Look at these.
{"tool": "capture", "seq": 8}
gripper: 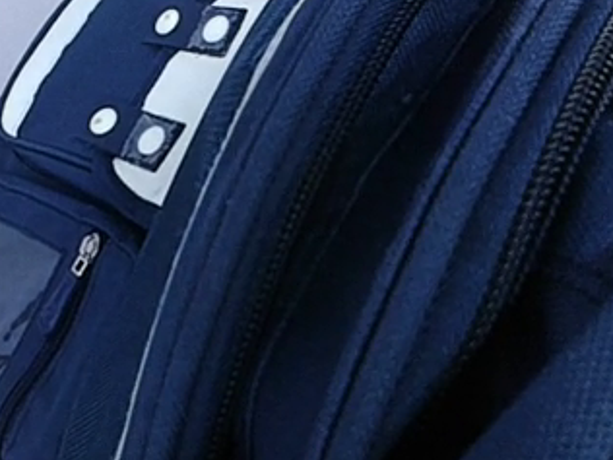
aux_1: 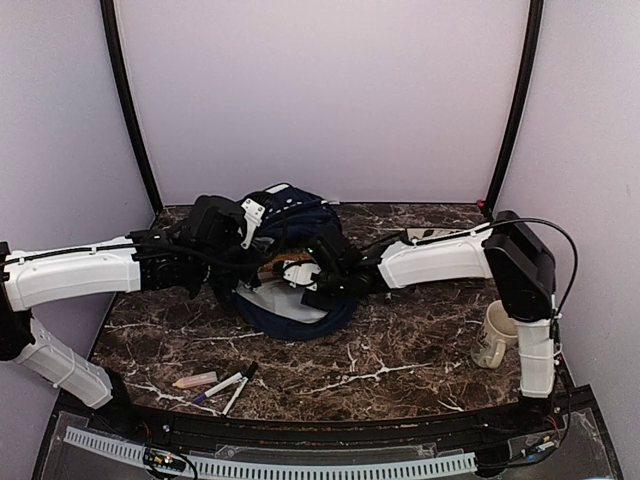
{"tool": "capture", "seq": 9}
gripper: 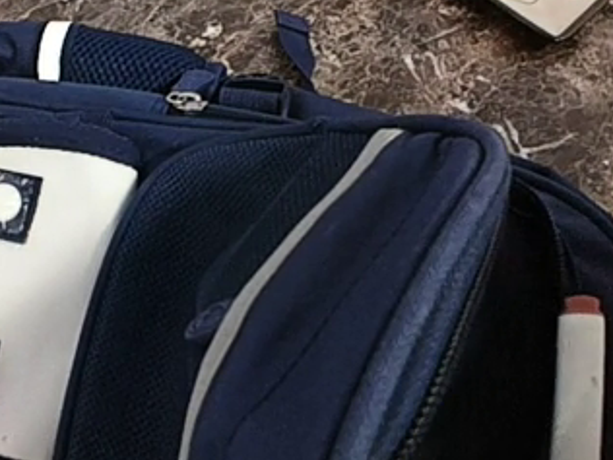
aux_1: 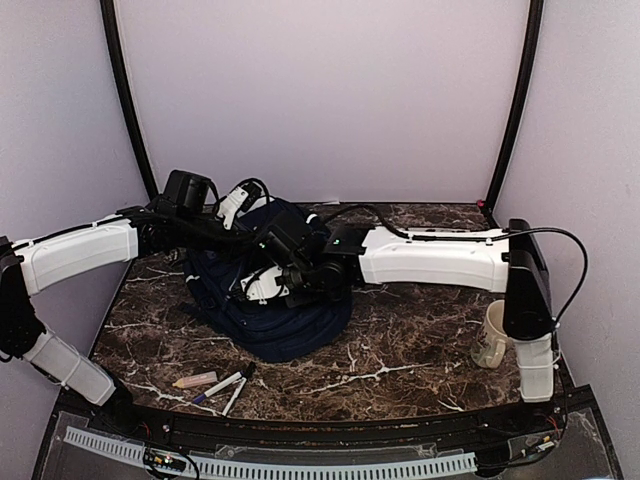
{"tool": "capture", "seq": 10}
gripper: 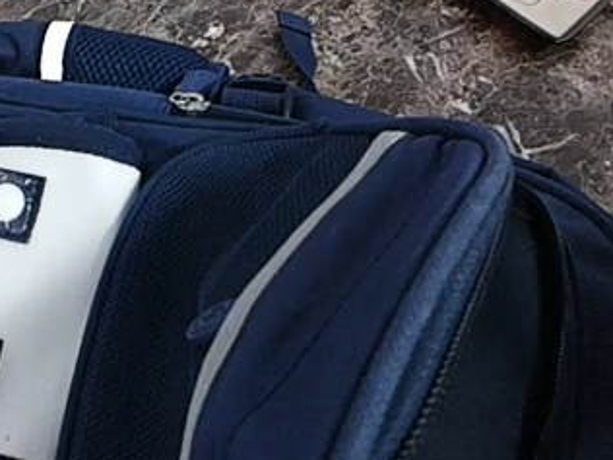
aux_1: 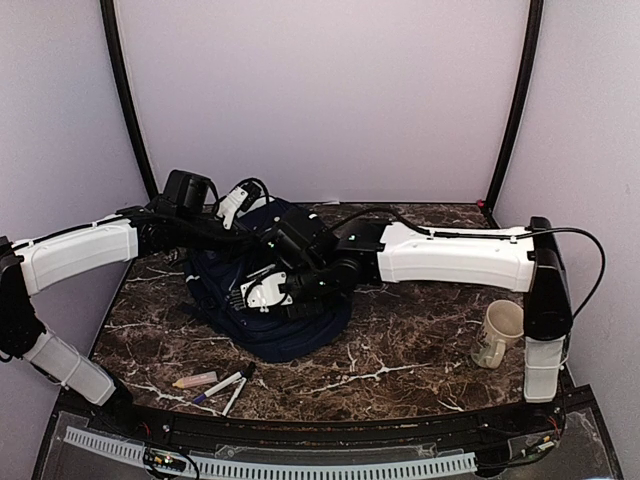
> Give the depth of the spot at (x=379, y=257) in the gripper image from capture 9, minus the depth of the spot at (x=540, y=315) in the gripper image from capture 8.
0.030 m.
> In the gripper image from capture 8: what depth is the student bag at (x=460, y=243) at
0.088 m.
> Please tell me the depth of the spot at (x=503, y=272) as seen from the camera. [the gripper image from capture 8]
0.088 m.
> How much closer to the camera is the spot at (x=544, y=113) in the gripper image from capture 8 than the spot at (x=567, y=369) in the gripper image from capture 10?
0.110 m.
